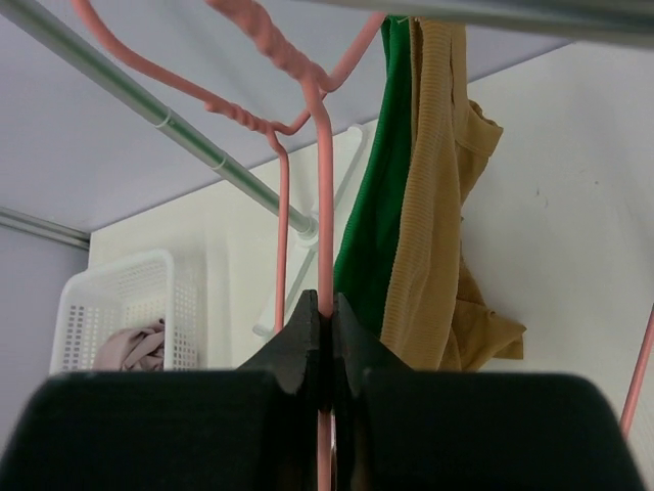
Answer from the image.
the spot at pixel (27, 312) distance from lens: 78 cm
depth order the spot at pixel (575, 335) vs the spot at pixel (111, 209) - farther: the spot at pixel (111, 209)
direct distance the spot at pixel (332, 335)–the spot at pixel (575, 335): 46 cm
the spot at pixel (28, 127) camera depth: 57 cm
